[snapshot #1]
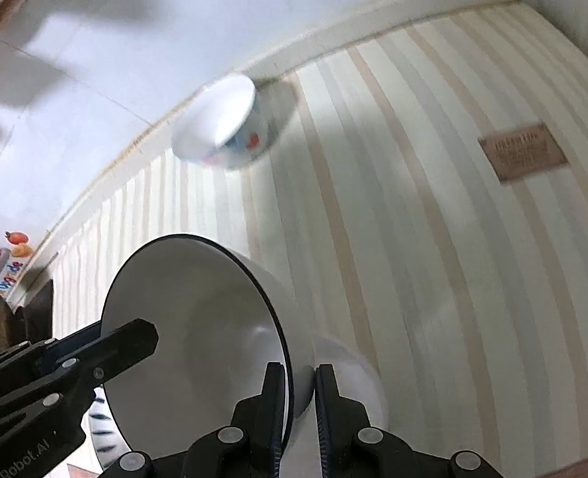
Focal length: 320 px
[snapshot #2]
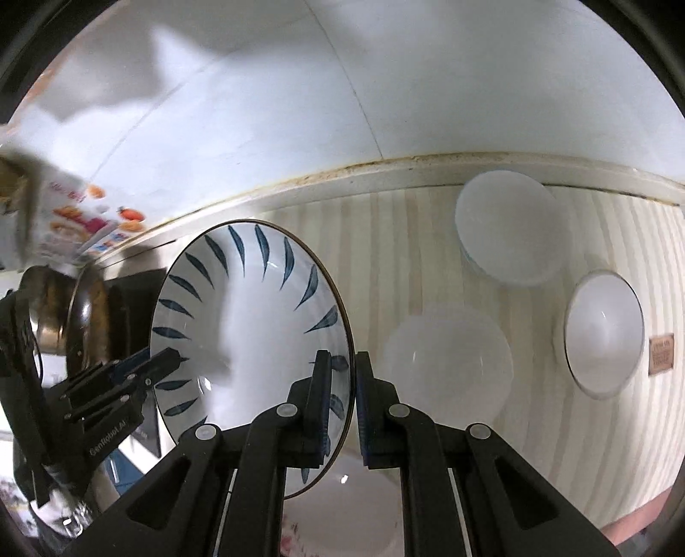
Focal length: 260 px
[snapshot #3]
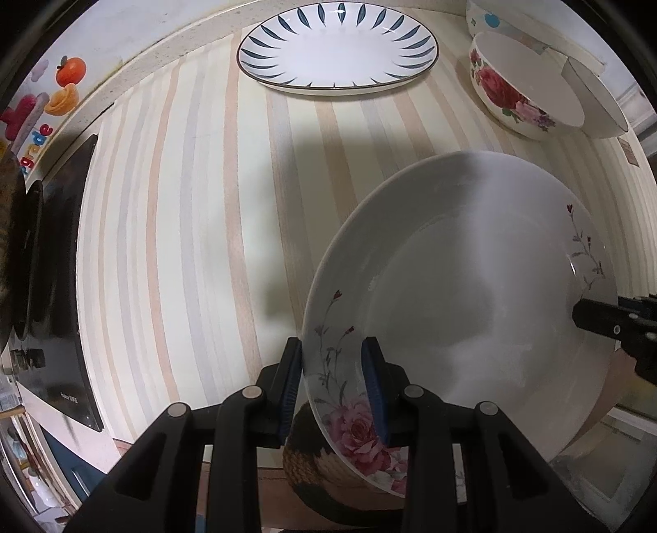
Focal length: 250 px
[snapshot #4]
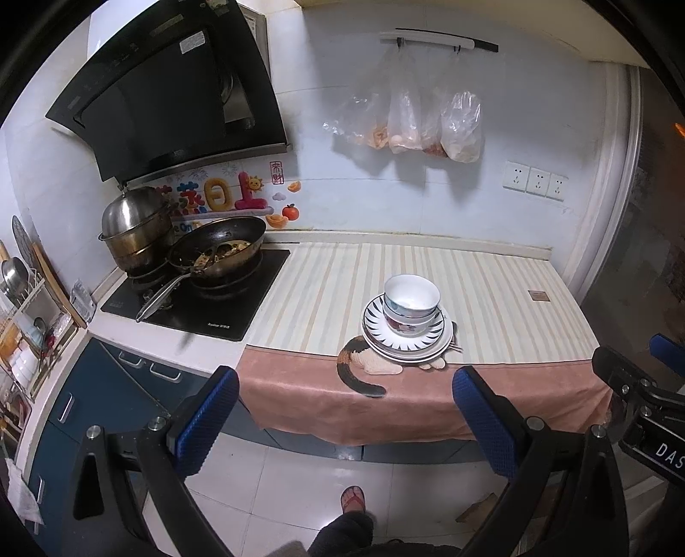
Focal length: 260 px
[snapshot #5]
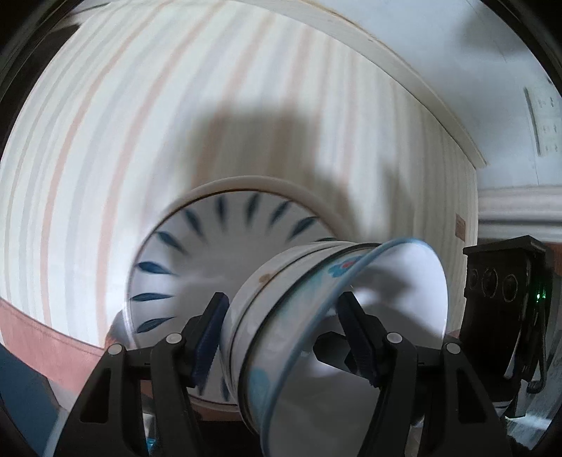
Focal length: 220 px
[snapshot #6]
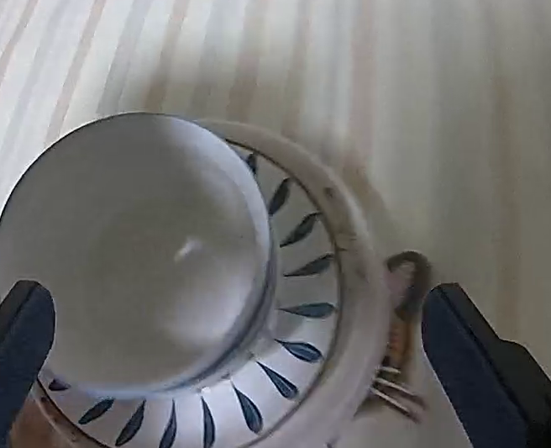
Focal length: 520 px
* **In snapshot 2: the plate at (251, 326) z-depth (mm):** 159
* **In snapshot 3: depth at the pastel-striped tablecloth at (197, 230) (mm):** 169
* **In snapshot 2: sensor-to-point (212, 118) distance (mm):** 170
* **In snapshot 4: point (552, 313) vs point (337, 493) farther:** point (337, 493)
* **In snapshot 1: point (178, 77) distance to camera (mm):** 353
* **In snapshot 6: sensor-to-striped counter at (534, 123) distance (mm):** 298
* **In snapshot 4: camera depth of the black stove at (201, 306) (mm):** 670
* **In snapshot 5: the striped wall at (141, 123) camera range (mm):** 144
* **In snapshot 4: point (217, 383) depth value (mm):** 93
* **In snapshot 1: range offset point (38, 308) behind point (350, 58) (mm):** 260
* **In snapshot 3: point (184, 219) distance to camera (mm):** 171
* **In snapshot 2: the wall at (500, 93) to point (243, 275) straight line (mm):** 230
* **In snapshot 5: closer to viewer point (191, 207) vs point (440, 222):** point (191, 207)
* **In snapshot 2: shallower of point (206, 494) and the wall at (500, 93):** point (206, 494)
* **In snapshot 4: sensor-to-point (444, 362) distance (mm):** 516
